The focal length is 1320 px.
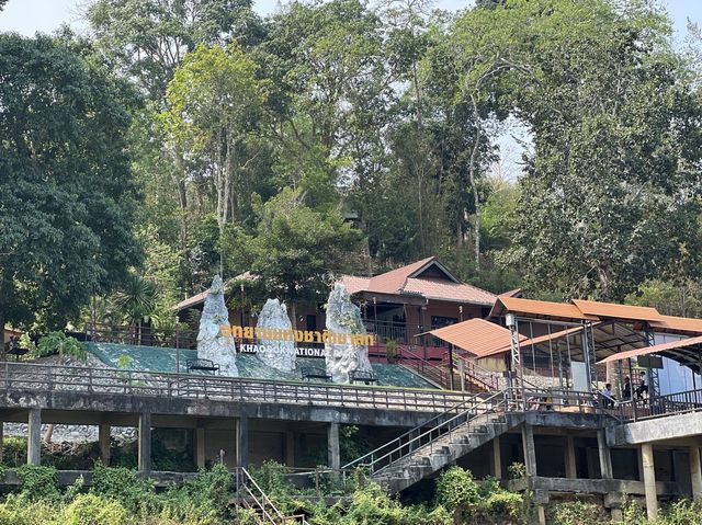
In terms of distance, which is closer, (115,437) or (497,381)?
(115,437)

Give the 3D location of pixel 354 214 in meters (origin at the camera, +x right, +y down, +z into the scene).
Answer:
(0.21, -2.69, 73.44)

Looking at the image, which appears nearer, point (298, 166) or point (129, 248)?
point (129, 248)

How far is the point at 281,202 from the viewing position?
61.0 metres

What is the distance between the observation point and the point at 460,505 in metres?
39.2

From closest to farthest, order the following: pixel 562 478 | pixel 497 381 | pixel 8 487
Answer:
pixel 8 487 < pixel 562 478 < pixel 497 381

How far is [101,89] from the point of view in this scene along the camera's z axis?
1977 inches

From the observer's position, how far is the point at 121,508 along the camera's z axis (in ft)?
114

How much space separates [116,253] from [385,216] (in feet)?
88.3

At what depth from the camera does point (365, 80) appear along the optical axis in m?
74.5

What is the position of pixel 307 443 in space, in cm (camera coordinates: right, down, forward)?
(-144, 601, 4381)

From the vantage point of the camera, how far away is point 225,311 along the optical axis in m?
48.8

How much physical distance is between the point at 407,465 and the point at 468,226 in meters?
39.9

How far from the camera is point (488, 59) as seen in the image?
73.8 metres

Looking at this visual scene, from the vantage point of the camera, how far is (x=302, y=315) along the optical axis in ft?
197

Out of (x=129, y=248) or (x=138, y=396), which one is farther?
(x=129, y=248)

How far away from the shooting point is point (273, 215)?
5975 centimetres

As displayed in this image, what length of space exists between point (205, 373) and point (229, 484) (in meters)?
10.5

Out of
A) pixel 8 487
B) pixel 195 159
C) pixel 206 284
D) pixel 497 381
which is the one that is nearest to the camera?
pixel 8 487

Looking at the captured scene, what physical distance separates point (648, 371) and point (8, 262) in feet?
72.5

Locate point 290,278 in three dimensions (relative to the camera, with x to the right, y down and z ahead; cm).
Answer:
(-259, 70, 5619)

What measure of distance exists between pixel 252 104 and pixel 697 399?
32861mm

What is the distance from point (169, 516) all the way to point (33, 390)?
5.40m
